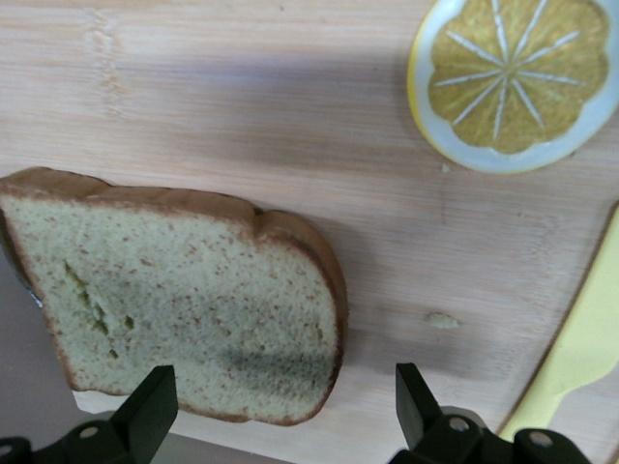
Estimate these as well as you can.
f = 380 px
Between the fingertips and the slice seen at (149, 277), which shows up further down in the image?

the fingertips

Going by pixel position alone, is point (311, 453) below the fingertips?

yes

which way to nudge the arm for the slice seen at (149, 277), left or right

left

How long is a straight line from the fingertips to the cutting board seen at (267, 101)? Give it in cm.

11.1

